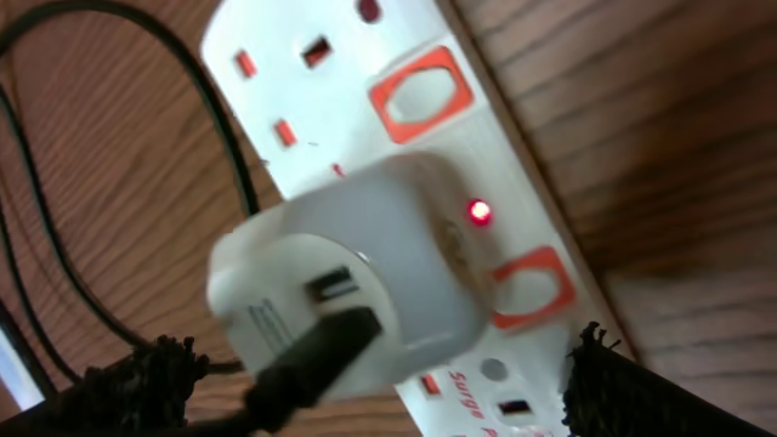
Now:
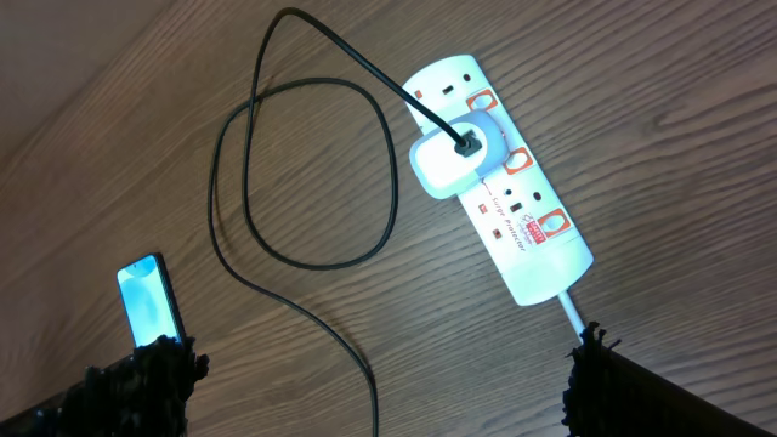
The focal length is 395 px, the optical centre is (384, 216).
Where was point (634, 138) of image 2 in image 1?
out of view
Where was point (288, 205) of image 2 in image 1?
[113, 255]
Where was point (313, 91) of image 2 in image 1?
[82, 31]
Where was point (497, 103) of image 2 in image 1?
[470, 97]
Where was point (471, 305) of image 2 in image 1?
out of view
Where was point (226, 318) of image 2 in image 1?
hidden
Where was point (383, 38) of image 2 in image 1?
out of view
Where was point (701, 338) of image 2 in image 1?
out of view
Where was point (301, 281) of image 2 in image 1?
hidden
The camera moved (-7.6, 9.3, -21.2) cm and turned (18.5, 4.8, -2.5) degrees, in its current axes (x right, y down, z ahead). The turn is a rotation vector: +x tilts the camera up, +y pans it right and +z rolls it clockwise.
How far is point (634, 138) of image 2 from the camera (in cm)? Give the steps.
Match in image 1: out of view, so can't triangulate
Depth by eye ~ 29.4 cm
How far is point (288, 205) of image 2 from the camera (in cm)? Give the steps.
Match in image 1: (113, 255)
Lens distortion: small
Without the rotation = (113, 255) rotated by (-18.5, -4.8, 2.5) degrees = (29, 386)
Parallax in x = 29 - 288 = -259 px
Pixels from centre = 29 - 384 = -355 px
Depth = (focal length * move right - pixels from centre * move ahead) / parallax = (395 * (-7.6) - (-355) * (-21.2)) / (-259) = (-3002 - 7526) / (-259) = -10528 / (-259) = 40.6 cm
